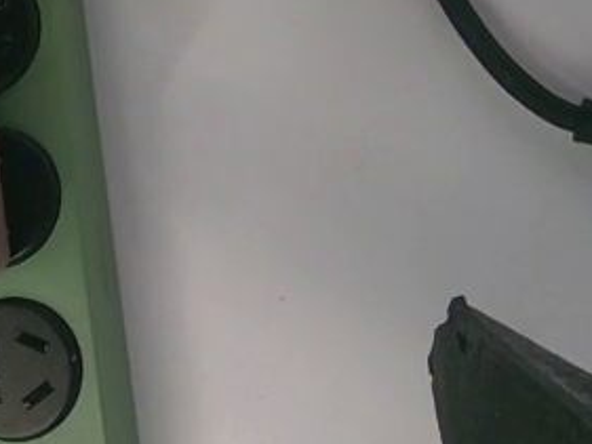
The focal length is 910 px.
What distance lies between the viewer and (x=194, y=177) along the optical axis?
0.25 meters

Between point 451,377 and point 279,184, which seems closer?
point 451,377

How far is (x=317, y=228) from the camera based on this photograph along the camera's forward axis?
0.25 m

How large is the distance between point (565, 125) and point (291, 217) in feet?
0.24

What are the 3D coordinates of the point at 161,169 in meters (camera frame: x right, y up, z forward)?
(-0.039, 0.015, 0.255)

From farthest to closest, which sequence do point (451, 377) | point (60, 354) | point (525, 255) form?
point (525, 255), point (60, 354), point (451, 377)

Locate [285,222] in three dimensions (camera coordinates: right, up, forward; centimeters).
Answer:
(-0.4, 0.0, 25.3)

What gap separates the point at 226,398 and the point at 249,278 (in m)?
0.03

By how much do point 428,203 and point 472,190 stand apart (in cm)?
1.2

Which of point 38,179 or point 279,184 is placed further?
point 279,184

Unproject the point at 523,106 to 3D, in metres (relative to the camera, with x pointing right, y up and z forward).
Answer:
(0.058, 0.030, 0.244)

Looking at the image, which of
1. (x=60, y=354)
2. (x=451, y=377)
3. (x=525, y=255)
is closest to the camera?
(x=451, y=377)

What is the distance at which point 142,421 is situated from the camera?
25.2 centimetres

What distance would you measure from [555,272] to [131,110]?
123mm

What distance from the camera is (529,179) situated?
24.9 centimetres

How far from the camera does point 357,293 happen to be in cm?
25.1

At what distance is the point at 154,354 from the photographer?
253mm

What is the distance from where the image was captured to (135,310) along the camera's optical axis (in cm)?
25.4

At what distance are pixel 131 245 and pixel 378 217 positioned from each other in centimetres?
6.9

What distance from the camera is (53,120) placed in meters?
0.23

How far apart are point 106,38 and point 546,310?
0.14 metres

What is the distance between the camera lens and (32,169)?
22.6 cm

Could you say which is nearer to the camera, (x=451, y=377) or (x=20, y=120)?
(x=451, y=377)
